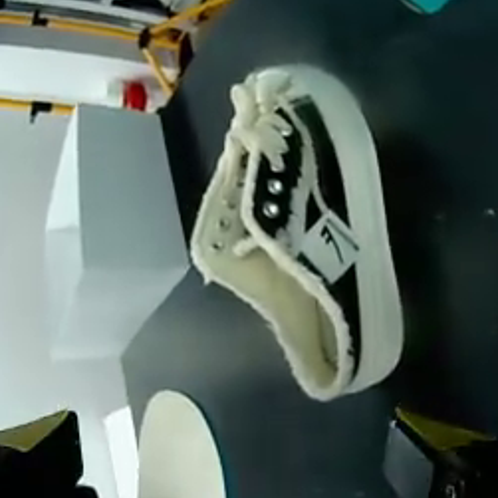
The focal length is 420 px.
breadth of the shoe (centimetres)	13.8
